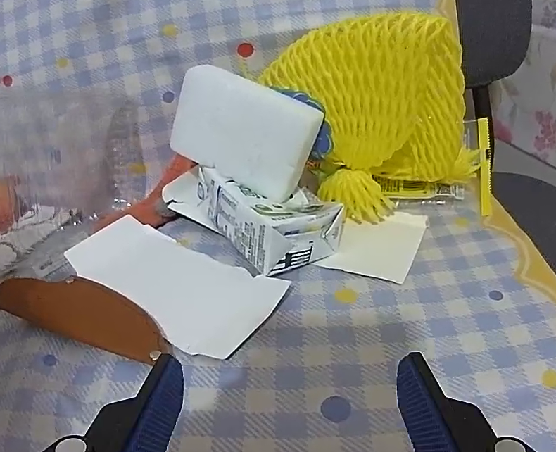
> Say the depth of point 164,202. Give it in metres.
0.35 meters
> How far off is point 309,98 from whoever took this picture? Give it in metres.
0.30 meters
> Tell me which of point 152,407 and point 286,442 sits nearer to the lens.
point 152,407
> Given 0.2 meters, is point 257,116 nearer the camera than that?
no
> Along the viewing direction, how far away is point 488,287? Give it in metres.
0.26 meters
